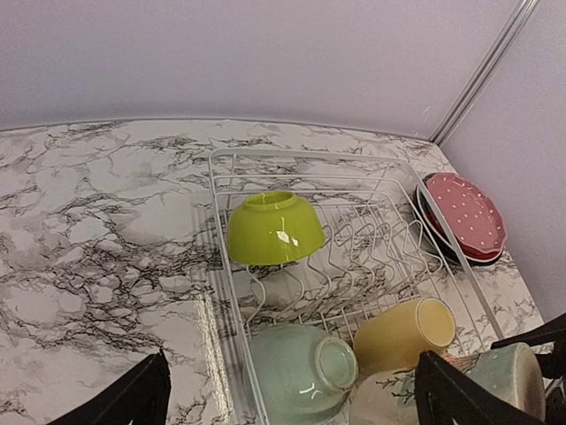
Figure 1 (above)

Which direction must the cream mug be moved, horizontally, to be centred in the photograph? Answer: left
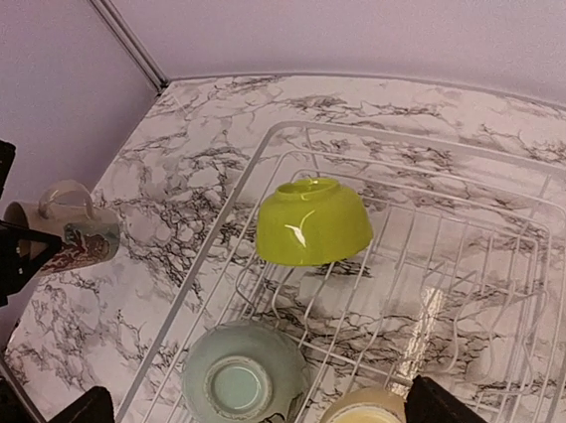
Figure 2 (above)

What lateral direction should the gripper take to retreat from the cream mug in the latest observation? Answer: right
